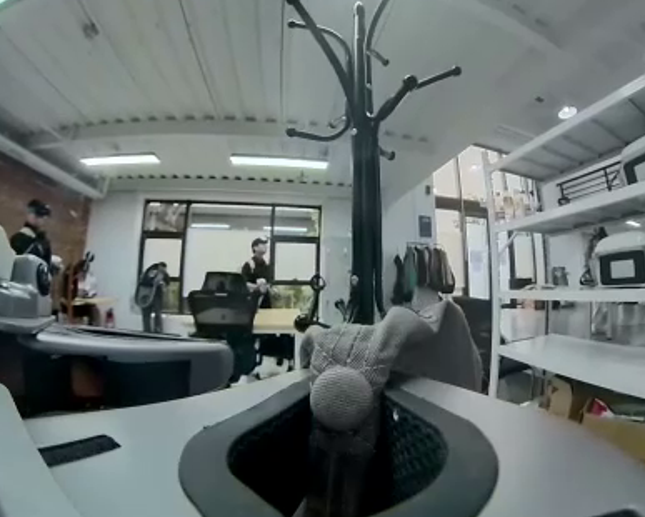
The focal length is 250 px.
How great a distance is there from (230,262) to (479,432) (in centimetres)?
446.9

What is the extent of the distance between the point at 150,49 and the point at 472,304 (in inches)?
129.10

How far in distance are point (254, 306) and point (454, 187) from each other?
175.45 inches

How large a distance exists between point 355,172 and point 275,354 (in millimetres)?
2027

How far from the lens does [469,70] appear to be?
1592 mm

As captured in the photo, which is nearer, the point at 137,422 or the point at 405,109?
the point at 137,422

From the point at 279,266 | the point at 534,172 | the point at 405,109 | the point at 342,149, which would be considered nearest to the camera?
the point at 534,172

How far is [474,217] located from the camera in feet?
14.689

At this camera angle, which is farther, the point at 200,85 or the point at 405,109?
the point at 405,109

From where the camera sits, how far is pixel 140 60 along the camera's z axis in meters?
1.565

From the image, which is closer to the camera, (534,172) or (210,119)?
(534,172)

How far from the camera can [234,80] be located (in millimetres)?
1946

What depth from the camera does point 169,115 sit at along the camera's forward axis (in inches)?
94.07

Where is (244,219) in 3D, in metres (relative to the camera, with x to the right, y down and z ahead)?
(-1.370, -0.674, 4.283)

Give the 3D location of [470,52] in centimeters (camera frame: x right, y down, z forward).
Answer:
(112.1, -159.6, 140.2)

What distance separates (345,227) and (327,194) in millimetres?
706

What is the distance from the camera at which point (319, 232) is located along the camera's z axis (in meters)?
4.484

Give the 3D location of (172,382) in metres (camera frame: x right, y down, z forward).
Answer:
(-0.071, 0.059, 0.105)

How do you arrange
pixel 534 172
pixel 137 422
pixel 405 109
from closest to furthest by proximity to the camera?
1. pixel 137 422
2. pixel 534 172
3. pixel 405 109

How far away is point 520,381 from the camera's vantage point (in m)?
1.489

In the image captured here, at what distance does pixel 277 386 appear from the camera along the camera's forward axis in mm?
89

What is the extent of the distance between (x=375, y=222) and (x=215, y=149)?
3385 mm

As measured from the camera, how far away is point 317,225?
14.889ft
